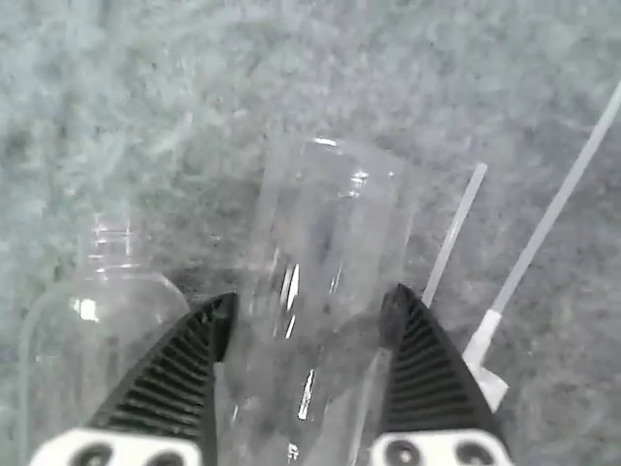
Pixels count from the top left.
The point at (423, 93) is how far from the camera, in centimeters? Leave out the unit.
14.3

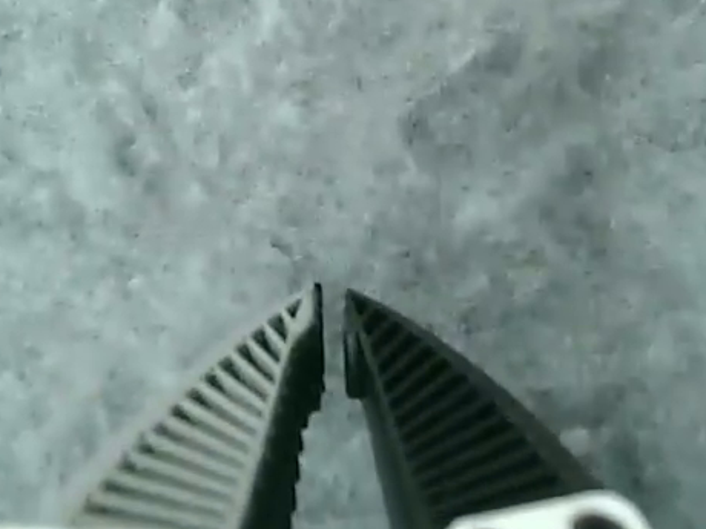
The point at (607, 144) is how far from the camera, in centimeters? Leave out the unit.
14.6

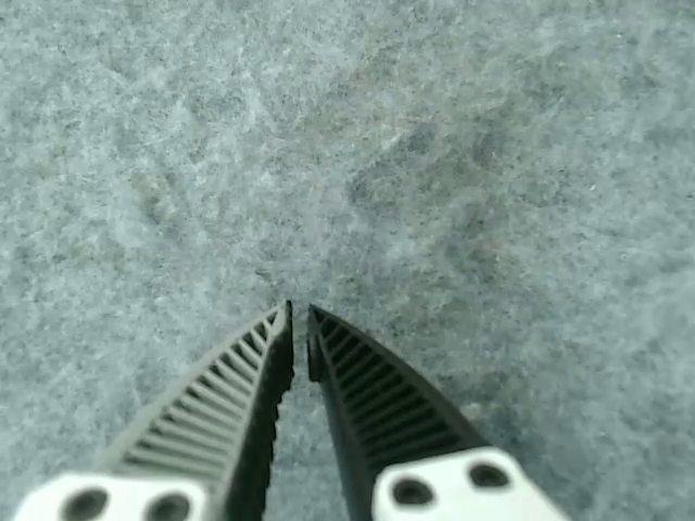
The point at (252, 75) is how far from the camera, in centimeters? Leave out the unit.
15.9

